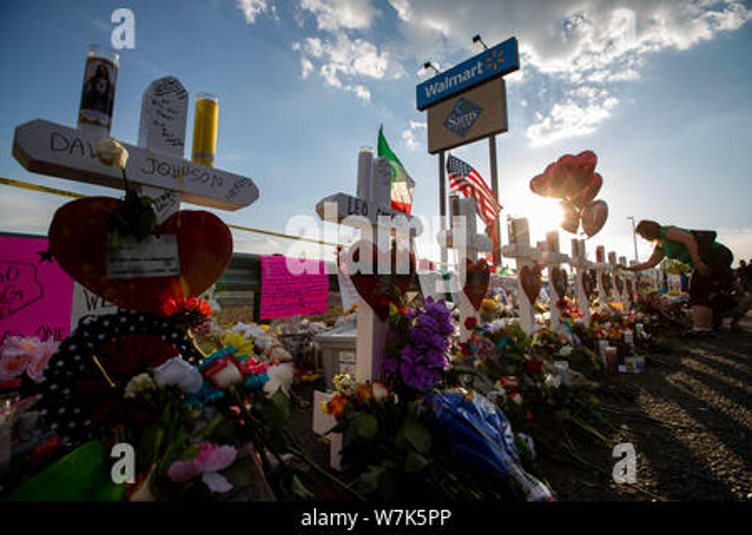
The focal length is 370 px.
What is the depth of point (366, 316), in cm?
102.9
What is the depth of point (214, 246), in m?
0.83
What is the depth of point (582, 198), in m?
2.72
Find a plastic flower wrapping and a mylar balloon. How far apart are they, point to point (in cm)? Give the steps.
Plastic flower wrapping: at (482, 438), depth ≈ 82.2 cm
Mylar balloon: at (575, 173), depth ≈ 265.6 cm
Gap across the image ≈ 160.5 cm
Depth gap = 265.6 - 82.2 = 183.4 cm
Total distance = √(gap across the image² + depth gap²) = √(160.5² + 183.4²) = 243.7 cm
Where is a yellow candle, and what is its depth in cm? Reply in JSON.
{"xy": [206, 129], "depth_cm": 93.9}
